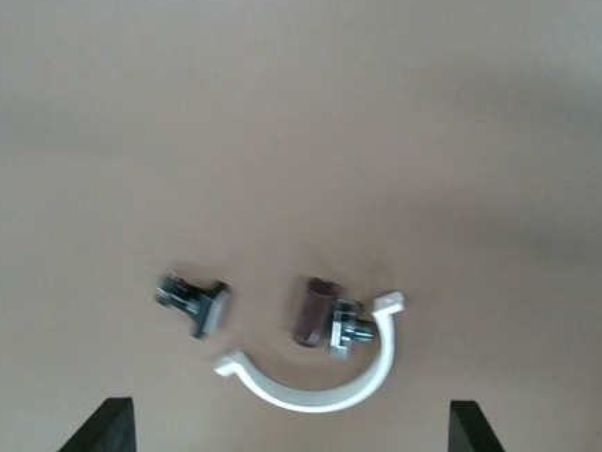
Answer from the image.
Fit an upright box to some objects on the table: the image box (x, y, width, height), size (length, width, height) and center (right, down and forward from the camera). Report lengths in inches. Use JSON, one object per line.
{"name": "dark brown cylinder", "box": [292, 278, 50, 69], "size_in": [2.4, 1.2, 1.0], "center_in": [0.6, 3.2, 20.0]}
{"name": "black metal bolt", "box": [156, 274, 75, 65], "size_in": [2.6, 1.9, 1.1], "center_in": [-4.0, 2.7, 20.3]}
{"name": "black metal bolt", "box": [331, 299, 44, 61], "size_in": [2.3, 1.5, 0.6], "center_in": [2.0, 3.8, 20.3]}
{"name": "white curved plastic handle", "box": [215, 292, 189, 121], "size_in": [7.8, 3.9, 0.8], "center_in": [0.9, 5.5, 20.9]}

